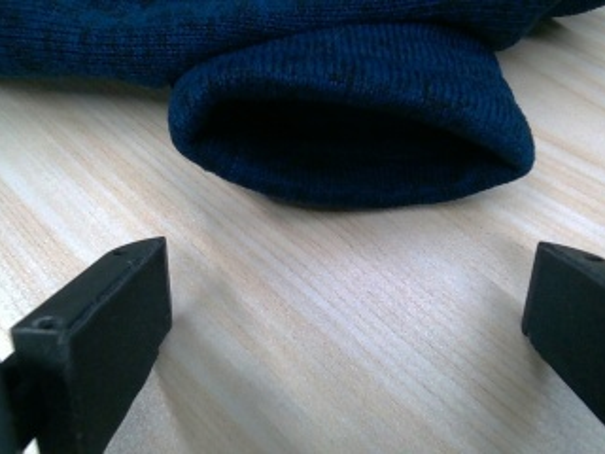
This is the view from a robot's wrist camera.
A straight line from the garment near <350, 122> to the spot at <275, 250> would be 43 mm long.
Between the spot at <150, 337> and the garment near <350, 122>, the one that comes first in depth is the spot at <150, 337>.
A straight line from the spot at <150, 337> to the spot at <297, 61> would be 66 mm long.
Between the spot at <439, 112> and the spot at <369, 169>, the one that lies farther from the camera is the spot at <369, 169>.
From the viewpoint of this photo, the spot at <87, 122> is 132 mm away.
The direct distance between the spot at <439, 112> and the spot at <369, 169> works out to 30 mm.
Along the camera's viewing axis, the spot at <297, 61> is 93 mm out.
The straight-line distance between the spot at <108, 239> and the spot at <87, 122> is 45 mm.
